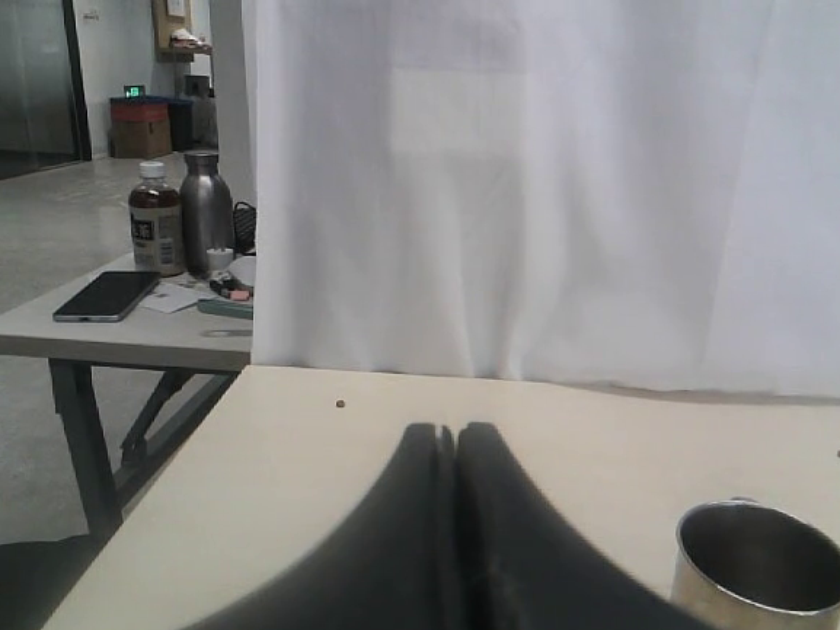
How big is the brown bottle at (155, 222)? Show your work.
Actual span: about 15.9 cm
Endpoints: (151, 161), (159, 273)
Span in the image = sqrt((159 - 151)^2 + (273 - 161)^2) = 112 px
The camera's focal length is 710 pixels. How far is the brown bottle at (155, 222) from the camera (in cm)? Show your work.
Depth = focal length * actual span / span in the image = 710 * 15.9 / 112 = 100.8 cm
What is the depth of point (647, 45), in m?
0.604
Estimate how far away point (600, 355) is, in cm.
70.4
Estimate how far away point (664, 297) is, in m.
0.678
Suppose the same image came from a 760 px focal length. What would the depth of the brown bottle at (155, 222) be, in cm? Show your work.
Depth = focal length * actual span / span in the image = 760 * 15.9 / 112 = 107.9 cm
